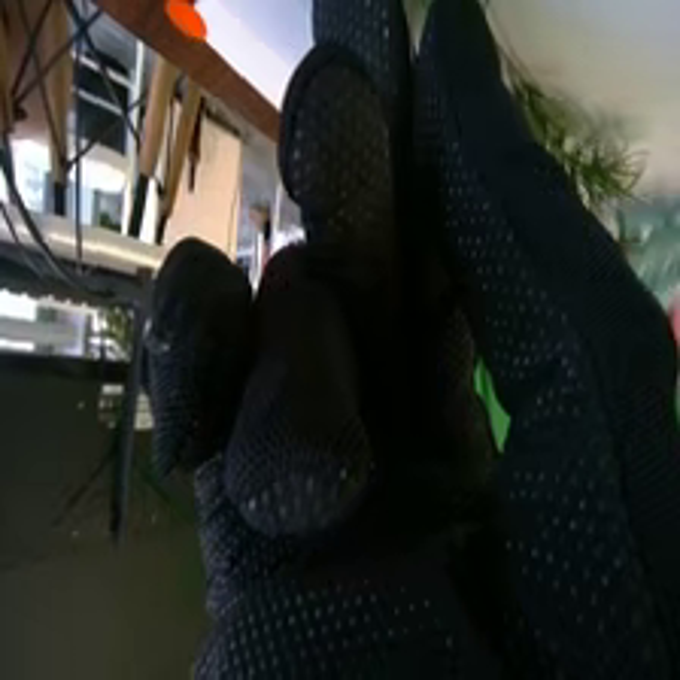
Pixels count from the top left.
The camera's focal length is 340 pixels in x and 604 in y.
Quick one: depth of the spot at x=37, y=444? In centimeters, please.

48.4 cm

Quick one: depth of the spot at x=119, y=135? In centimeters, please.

251.7 cm

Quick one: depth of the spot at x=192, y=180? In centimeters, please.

188.6 cm

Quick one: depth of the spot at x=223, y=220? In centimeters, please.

203.4 cm

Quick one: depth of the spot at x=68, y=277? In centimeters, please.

46.1 cm

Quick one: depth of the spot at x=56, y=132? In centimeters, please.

81.2 cm

